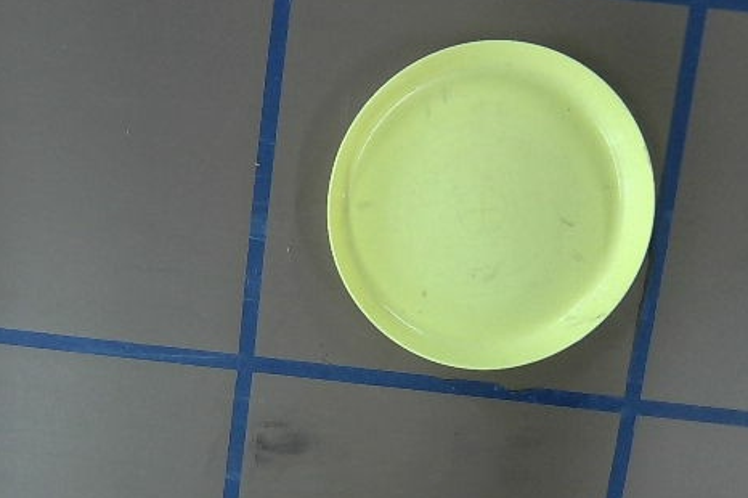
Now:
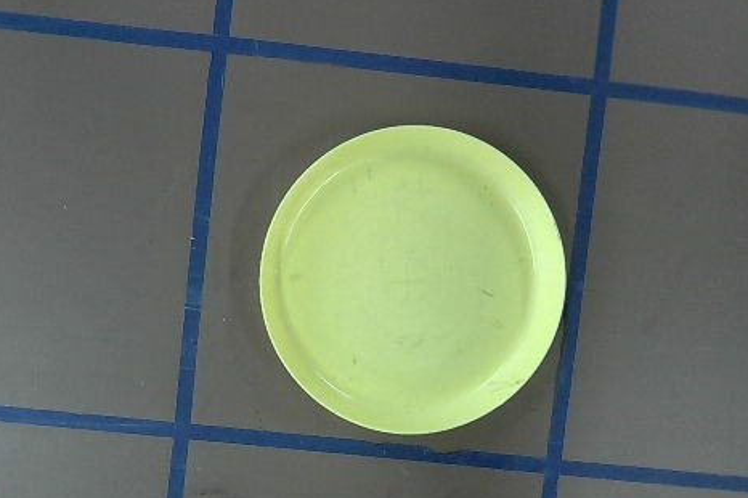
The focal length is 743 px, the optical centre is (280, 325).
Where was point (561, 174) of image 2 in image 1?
[653, 93]
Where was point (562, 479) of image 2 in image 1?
[640, 419]
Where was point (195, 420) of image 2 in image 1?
[258, 352]
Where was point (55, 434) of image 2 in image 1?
[119, 364]
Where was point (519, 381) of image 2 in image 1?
[599, 316]
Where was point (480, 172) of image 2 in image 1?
[565, 92]
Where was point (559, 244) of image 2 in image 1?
[649, 171]
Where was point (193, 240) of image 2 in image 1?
[258, 166]
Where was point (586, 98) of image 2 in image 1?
[684, 10]
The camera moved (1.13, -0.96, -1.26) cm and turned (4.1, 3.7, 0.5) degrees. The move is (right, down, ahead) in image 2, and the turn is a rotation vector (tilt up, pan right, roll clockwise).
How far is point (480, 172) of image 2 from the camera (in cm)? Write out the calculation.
In image 1: (565, 92)
Lens distortion: small
With the camera's turn undone = (565, 92) rotated by (-4.1, -3.7, -0.5) degrees = (505, 151)
Disparity in x = 505 - 480 = 25 px
Pixels from centre = 505 - 280 = 225 px
Depth = (focal length × move right - pixels from centre × move ahead) / disparity = (743 × 1.13 - 225 × (-1.26)) / 25 = (839.59 - (-283.5)) / 25 = 1123.09 / 25 = 44.9 cm
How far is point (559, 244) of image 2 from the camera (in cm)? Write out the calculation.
In image 1: (649, 171)
Lens distortion: small
With the camera's turn undone = (649, 171) rotated by (-4.1, -3.7, -0.5) degrees = (586, 226)
Disparity in x = 586 - 559 = 27 px
Pixels from centre = 586 - 280 = 306 px
Depth = (focal length × move right - pixels from centre × move ahead) / disparity = (743 × 1.13 - 306 × (-1.26)) / 27 = (839.59 - (-385.56)) / 27 = 1225.15 / 27 = 45.4 cm
